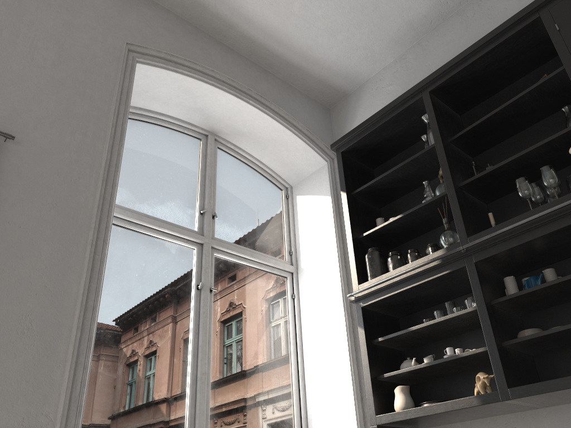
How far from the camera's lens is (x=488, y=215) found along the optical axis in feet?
10.0

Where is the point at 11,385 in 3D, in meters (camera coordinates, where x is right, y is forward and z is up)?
(-1.12, 2.02, -0.69)

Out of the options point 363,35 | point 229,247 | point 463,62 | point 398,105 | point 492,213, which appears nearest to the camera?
point 492,213

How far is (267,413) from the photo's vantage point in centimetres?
342

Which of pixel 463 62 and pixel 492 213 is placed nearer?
pixel 492 213

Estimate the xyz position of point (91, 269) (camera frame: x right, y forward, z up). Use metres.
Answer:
(-0.96, 2.44, -0.25)

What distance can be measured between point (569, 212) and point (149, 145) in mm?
2792

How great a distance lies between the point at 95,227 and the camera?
2526 millimetres

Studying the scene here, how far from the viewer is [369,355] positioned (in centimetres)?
300

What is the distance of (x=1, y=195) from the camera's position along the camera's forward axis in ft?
7.59

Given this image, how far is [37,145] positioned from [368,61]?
2.81 m

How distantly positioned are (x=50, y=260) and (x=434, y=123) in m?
2.35

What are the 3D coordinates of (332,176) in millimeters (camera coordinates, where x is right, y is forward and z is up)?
(400, 4243, 355)

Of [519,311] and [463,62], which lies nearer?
[519,311]

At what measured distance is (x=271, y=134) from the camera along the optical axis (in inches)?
165

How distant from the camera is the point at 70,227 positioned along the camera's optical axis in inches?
97.6

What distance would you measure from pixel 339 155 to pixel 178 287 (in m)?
1.55

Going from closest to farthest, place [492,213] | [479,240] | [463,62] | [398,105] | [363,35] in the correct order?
[479,240] < [492,213] < [463,62] < [398,105] < [363,35]

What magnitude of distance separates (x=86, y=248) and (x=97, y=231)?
0.11 meters

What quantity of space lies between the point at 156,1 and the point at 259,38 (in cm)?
83

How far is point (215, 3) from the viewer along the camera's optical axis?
3.71 m

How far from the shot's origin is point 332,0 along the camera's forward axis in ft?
12.3

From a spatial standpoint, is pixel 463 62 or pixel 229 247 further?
pixel 229 247
